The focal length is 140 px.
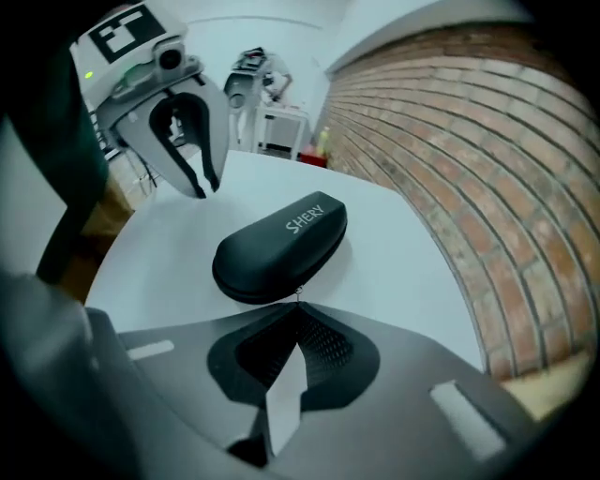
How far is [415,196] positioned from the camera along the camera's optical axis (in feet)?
1.149

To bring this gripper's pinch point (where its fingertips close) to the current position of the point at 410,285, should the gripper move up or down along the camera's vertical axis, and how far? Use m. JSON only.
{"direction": "down", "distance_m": 0.026}

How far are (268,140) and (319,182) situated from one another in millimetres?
2601

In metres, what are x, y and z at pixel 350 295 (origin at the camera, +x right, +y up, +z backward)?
(0.059, -0.072, -0.153)

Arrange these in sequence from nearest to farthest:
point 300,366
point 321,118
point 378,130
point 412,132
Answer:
point 300,366 < point 412,132 < point 378,130 < point 321,118

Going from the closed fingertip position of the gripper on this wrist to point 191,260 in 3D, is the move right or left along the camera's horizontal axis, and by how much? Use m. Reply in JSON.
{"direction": "left", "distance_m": 0.112}

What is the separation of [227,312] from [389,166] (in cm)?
63.7

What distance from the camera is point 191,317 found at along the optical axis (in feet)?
0.333

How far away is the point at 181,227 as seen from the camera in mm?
152

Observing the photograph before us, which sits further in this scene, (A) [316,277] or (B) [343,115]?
(B) [343,115]

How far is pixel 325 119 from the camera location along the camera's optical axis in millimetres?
1360

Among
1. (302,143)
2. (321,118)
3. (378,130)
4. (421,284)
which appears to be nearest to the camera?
(421,284)

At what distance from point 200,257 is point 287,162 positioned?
29.4cm

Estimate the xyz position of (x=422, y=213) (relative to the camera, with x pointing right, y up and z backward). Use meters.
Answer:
(0.348, 0.061, -0.327)

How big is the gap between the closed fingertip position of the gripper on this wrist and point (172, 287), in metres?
0.122

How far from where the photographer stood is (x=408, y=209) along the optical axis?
13.83 inches

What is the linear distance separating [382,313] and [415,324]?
0.199ft

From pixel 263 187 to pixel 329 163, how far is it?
40.94 inches

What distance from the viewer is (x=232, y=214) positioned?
18.8cm

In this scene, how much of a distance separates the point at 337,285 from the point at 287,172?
255 millimetres

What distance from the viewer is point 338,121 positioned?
993mm

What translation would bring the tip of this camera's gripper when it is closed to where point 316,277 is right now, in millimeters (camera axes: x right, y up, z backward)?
(26, 4, -54)

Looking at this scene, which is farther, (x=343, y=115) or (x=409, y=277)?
(x=343, y=115)

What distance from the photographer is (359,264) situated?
0.185m

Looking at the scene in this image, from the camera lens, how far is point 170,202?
0.170 m

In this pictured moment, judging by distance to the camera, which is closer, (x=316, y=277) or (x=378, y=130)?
(x=316, y=277)

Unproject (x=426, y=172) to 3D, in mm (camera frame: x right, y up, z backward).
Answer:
(370, 181, -313)
